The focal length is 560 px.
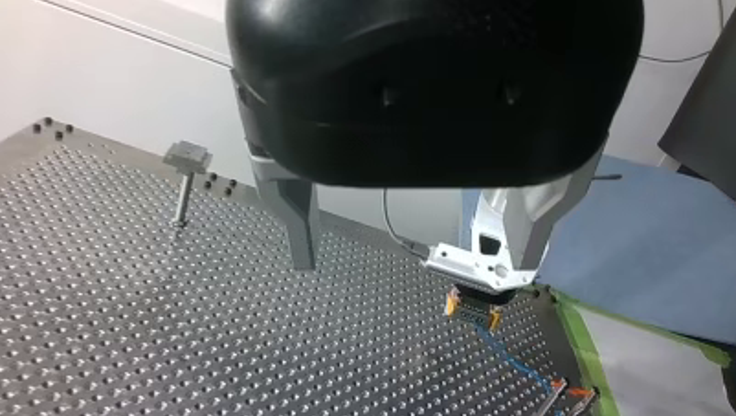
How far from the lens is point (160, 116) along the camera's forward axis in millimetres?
1277

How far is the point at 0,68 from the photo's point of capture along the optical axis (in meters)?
1.245

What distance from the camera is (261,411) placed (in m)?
0.502

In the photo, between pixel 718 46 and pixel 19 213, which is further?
pixel 718 46

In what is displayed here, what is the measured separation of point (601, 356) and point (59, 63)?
1216 millimetres

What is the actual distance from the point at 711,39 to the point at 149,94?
1275 mm

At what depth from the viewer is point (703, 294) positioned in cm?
101.2

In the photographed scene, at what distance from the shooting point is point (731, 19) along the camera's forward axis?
1.235m

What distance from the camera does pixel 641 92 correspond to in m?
1.355

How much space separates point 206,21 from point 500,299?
105.0cm

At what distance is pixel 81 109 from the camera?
4.196 feet

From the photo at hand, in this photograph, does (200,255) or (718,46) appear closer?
(200,255)

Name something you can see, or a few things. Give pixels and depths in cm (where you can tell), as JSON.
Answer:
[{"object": "connector", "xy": [472, 303], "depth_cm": 65.7}, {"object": "clip-topped post", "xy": [186, 180], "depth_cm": 67.5}, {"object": "cable", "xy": [514, 358]}]

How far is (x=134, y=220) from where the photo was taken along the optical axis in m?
0.682

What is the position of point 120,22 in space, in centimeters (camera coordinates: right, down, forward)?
(-51.9, -38.8, 119.5)

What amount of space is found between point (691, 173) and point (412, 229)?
27.55 inches

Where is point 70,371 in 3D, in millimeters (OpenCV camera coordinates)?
(-251, 138, 470)
